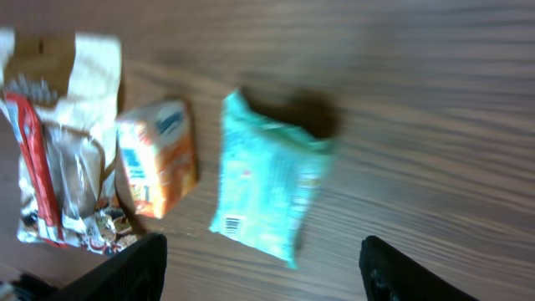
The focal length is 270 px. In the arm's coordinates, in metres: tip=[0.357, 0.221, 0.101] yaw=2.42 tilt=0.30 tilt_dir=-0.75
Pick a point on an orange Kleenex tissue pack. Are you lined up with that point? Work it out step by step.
Orange Kleenex tissue pack: pixel (156, 150)
Going straight down, the gripper lands at: (304, 159)
Error right in the picture ≈ -0.093 m
Error up in the picture ≈ -0.002 m
Picture right, in the arm's axes = (cos(yaw), sin(yaw)) = (cos(2.42), sin(2.42)) = (-0.751, 0.661)
Picture up, in the arm's axes = (-sin(yaw), cos(yaw)) = (-0.661, -0.751)
Move = error right * picture right + error up * picture up = -0.093 * (-0.751, 0.661) + (-0.002) * (-0.661, -0.751) = (0.071, -0.060) m
Target = tip + move = (0.357, 0.221) + (0.071, -0.060) = (0.428, 0.161) m
Distance to move = sqrt(0.071^2 + (-0.060)^2) = 0.093 m
Lined up (within 0.02 m)? 0.093 >= 0.02, so no
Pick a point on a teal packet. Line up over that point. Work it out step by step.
Teal packet: pixel (276, 159)
Going straight down, the gripper lands at: (304, 159)
Error right in the picture ≈ -0.017 m
Error up in the picture ≈ -0.005 m
Picture right, in the arm's axes = (cos(yaw), sin(yaw)) = (cos(2.42), sin(2.42)) = (-0.751, 0.661)
Picture up, in the arm's axes = (-sin(yaw), cos(yaw)) = (-0.661, -0.751)
Move = error right * picture right + error up * picture up = -0.017 * (-0.751, 0.661) + (-0.005) * (-0.661, -0.751) = (0.016, -0.007) m
Target = tip + move = (0.357, 0.221) + (0.016, -0.007) = (0.373, 0.214) m
Distance to move = sqrt(0.016^2 + (-0.007)^2) = 0.017 m
Lined up before moving (within 0.02 m)? 0.017 < 0.02, so yes
